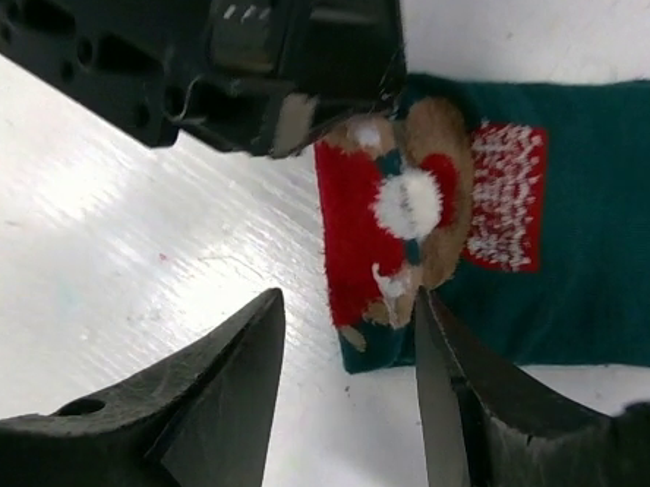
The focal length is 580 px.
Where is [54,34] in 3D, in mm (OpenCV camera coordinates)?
(-43, -34, 95)

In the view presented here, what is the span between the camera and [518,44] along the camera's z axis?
0.565 ft

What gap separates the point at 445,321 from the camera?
11.8 centimetres

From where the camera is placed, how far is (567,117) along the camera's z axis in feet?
0.52

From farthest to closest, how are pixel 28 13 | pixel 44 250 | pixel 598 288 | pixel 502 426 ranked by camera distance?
pixel 44 250 → pixel 598 288 → pixel 28 13 → pixel 502 426

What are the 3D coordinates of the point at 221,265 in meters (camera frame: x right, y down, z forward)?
(-0.033, 0.007, 0.191)

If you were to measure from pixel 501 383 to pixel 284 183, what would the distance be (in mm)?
115

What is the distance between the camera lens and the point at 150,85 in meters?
0.08

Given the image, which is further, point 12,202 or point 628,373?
point 12,202

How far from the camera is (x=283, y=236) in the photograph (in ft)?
0.61

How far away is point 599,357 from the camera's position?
16.6 centimetres

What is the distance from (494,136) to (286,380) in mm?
100

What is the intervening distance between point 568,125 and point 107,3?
126 millimetres

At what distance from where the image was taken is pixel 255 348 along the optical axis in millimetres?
116

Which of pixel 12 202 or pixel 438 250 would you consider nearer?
pixel 438 250

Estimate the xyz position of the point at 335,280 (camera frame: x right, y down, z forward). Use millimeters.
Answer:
(3, 10, 164)

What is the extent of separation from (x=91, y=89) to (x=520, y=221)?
11.6cm

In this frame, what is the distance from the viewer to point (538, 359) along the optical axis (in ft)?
0.56

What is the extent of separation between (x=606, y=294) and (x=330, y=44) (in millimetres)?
108

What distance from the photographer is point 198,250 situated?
0.19 m

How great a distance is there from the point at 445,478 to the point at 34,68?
3.87 inches

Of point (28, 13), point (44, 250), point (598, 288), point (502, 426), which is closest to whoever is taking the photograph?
point (502, 426)
